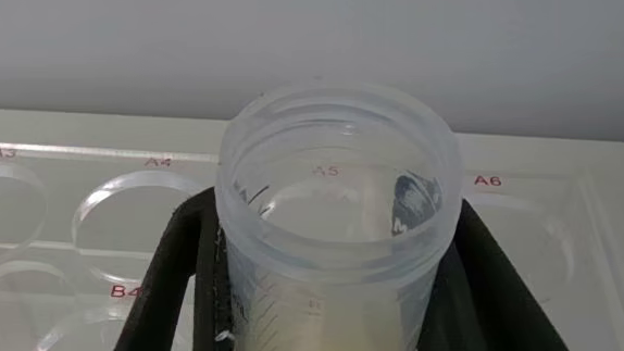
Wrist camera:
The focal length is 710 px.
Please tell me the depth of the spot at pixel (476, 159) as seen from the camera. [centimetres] Maybe 27.6 centimetres.
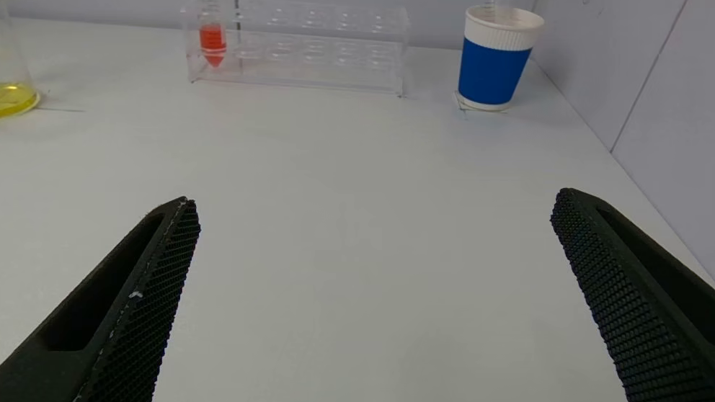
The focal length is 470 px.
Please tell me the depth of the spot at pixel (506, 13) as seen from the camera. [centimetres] Maybe 50.8 centimetres.
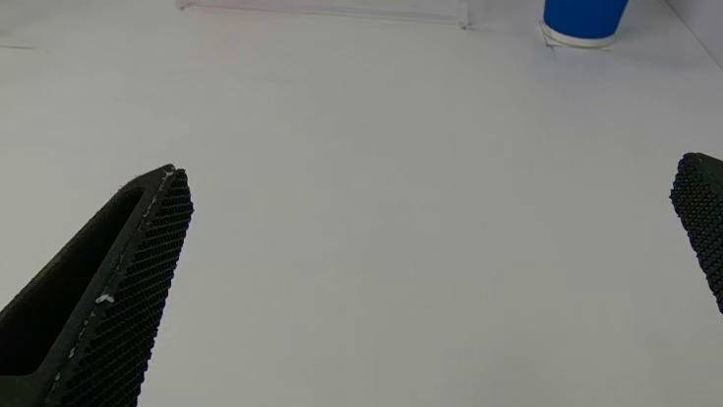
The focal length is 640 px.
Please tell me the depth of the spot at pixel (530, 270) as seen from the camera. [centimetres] Maybe 30.3 centimetres.
